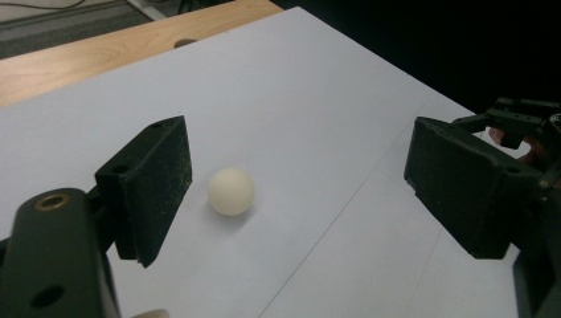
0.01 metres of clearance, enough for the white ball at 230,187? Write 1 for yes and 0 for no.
0

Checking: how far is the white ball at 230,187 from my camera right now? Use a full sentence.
The depth of the white ball at 230,187 is 0.234 metres.

